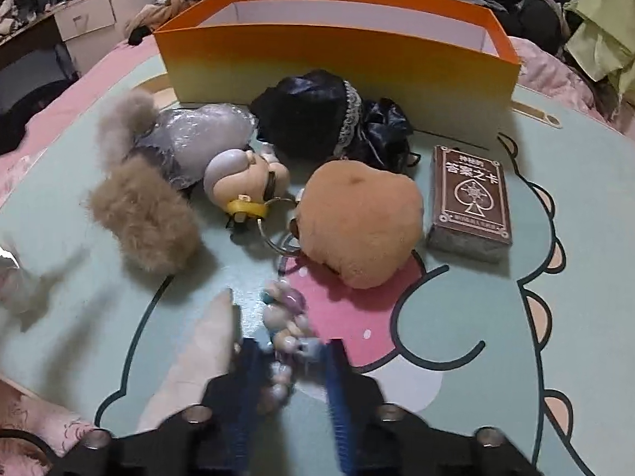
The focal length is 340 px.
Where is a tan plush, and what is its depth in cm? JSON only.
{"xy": [362, 222], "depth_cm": 12.2}
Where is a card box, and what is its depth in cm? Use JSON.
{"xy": [471, 197], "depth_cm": 13.6}
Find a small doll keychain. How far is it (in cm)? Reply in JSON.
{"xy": [245, 181], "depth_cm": 14.2}
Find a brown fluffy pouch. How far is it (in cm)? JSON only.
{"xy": [141, 219], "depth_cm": 12.7}
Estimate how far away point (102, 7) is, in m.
0.908
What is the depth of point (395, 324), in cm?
13.0
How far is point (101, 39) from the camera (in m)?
1.037
